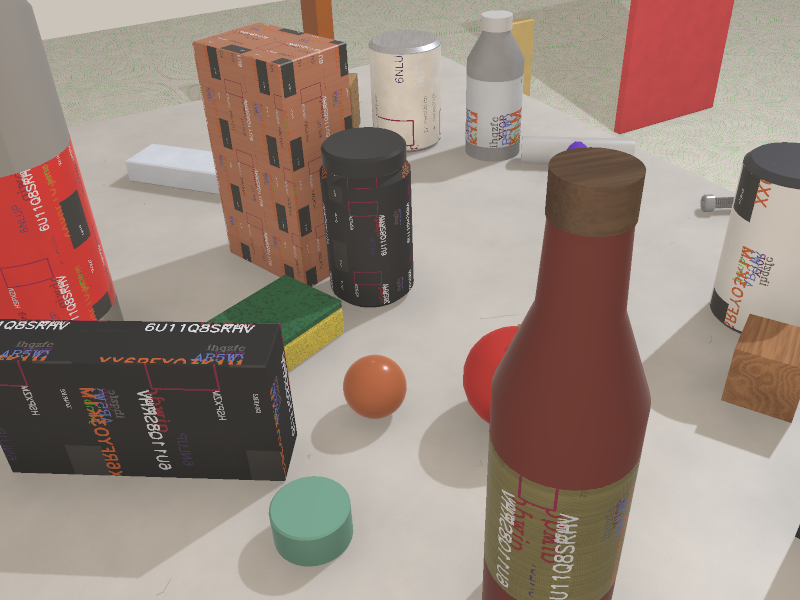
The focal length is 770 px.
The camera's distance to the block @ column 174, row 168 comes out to 75 centimetres.
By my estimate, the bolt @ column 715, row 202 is 69 centimetres from the camera.
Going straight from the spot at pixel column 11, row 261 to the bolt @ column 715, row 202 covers 56 centimetres.
